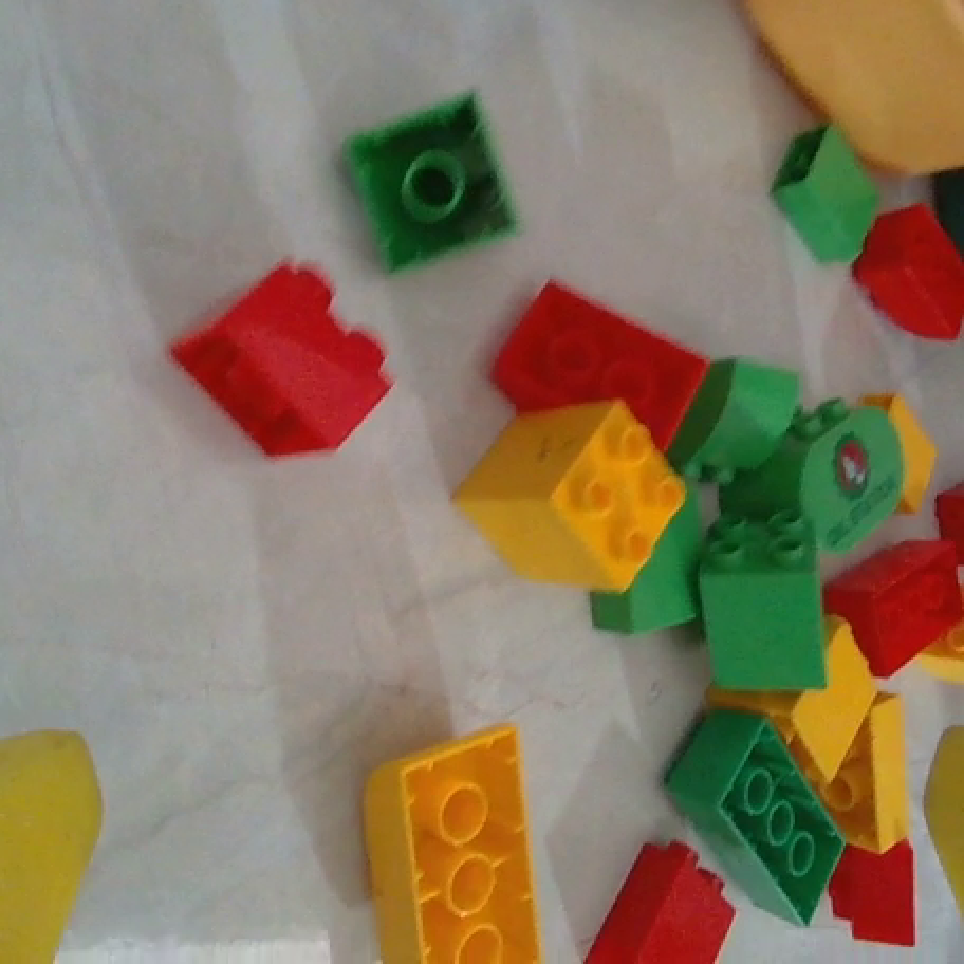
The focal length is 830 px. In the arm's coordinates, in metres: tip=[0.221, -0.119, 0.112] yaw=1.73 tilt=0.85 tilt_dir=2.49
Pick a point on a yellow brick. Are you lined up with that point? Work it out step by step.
Yellow brick: at (573, 493)
Where the gripper would land if it went straight down: (198, 667)
Error right in the picture ≈ 0.065 m
Error up in the picture ≈ 0.036 m
Picture right, in the arm's axes = (cos(yaw), sin(yaw)) = (cos(1.73), sin(1.73)) = (-0.159, 0.987)
Picture up, in the arm's axes = (-sin(yaw), cos(yaw)) = (-0.987, -0.159)
Move = error right × picture right + error up × picture up = 0.065 × (-0.159, 0.987) + 0.036 × (-0.987, -0.159) = (-0.046, 0.058) m
Target = tip + move = (0.221, -0.119) + (-0.046, 0.058) = (0.175, -0.061) m
Distance to move = √((-0.046)² + 0.058²) = 0.074 m
Lined up (within 0.02 m)? 0.074 ≥ 0.02, so no
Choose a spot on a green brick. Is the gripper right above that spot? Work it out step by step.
Green brick: at (823, 191)
Where the gripper would land if it went straight down: (198, 667)
Error right in the picture ≈ 0.205 m
Error up in the picture ≈ 0.146 m
Picture right, in the arm's axes = (cos(yaw), sin(yaw)) = (cos(1.73), sin(1.73)) = (-0.159, 0.987)
Picture up, in the arm's axes = (-sin(yaw), cos(yaw)) = (-0.987, -0.159)
Move = error right × picture right + error up × picture up = 0.205 × (-0.159, 0.987) + 0.146 × (-0.987, -0.159) = (-0.177, 0.179) m
Target = tip + move = (0.221, -0.119) + (-0.177, 0.179) = (0.044, 0.060) m
Distance to move = √((-0.177)² + 0.179²) = 0.252 m
Lined up (within 0.02 m)? 0.252 ≥ 0.02, so no
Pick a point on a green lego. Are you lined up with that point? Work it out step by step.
Green lego: at (428, 172)
Where the gripper would land if it went straight down: (198, 667)
Error right in the picture ≈ 0.041 m
Error up in the picture ≈ 0.109 m
Picture right, in the arm's axes = (cos(yaw), sin(yaw)) = (cos(1.73), sin(1.73)) = (-0.159, 0.987)
Picture up, in the arm's axes = (-sin(yaw), cos(yaw)) = (-0.987, -0.159)
Move = error right × picture right + error up × picture up = 0.041 × (-0.159, 0.987) + 0.109 × (-0.987, -0.159) = (-0.114, 0.023) m
Target = tip + move = (0.221, -0.119) + (-0.114, 0.023) = (0.107, -0.096) m
Distance to move = √((-0.114)² + 0.023²) = 0.116 m
Lined up (within 0.02 m)? 0.116 ≥ 0.02, so no
